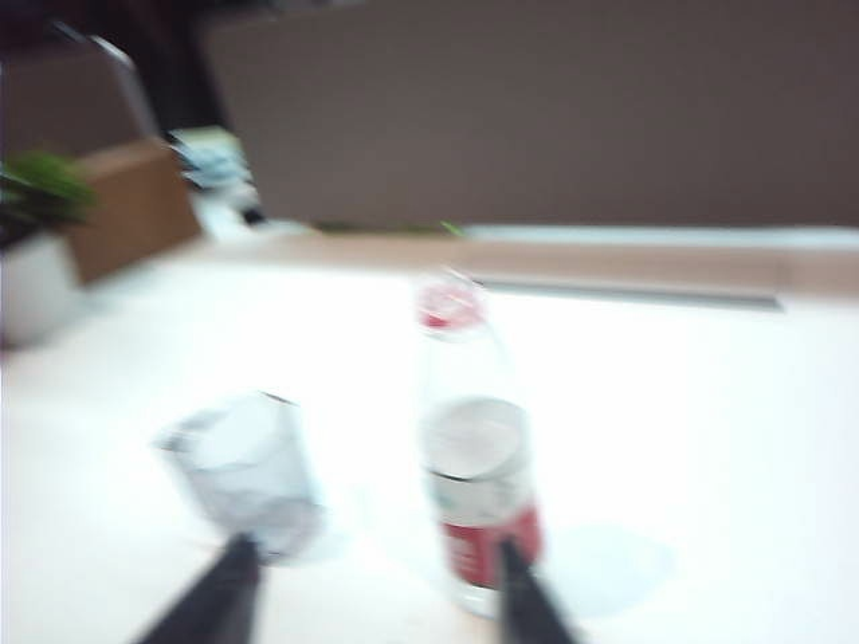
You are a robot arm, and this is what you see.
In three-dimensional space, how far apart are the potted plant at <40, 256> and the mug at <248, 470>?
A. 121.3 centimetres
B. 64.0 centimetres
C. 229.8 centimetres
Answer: B. 64.0 centimetres
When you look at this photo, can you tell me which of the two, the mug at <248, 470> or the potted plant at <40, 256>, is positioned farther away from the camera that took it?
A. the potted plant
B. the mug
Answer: A. the potted plant
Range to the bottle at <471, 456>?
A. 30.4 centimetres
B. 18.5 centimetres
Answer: A. 30.4 centimetres
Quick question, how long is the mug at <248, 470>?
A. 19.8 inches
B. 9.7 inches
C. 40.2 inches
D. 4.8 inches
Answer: D. 4.8 inches
